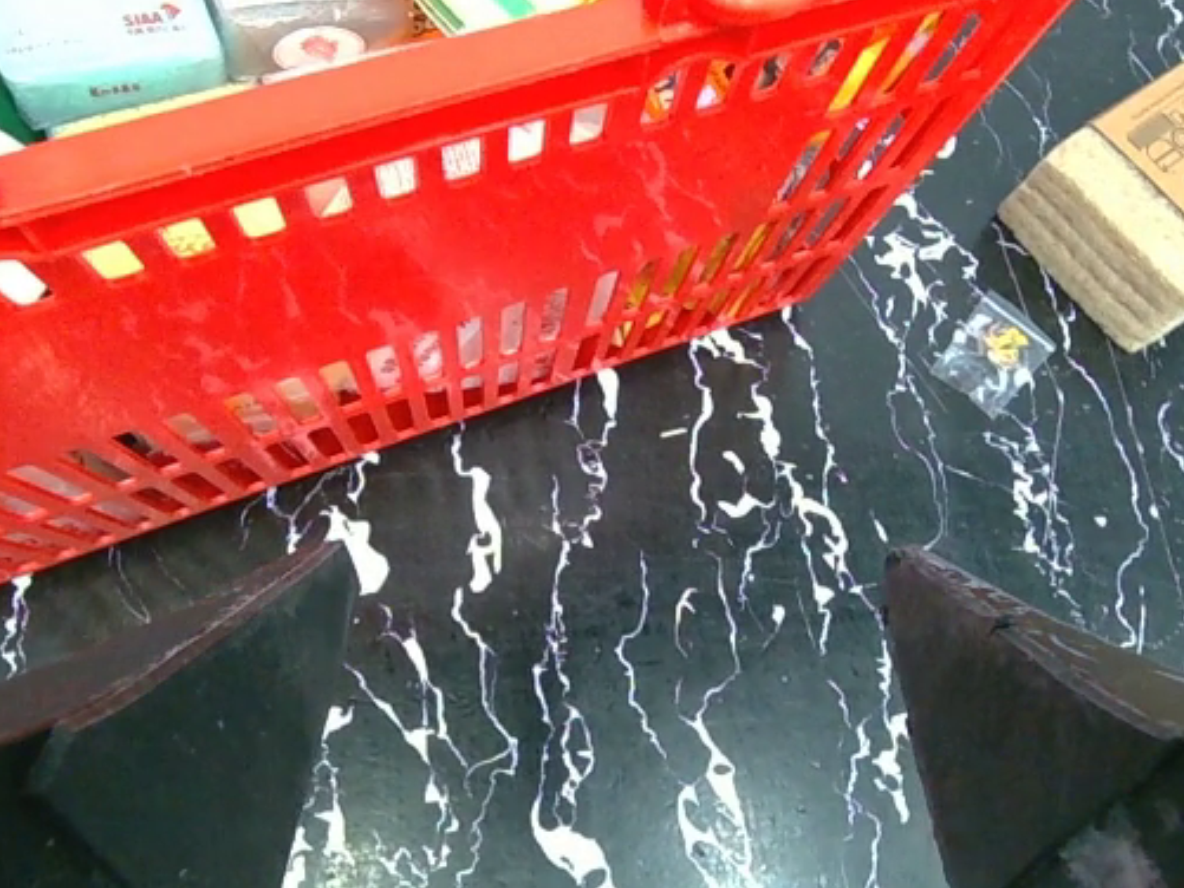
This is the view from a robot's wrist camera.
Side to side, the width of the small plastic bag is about 4 centimeters.
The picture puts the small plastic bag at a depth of 42 centimeters.
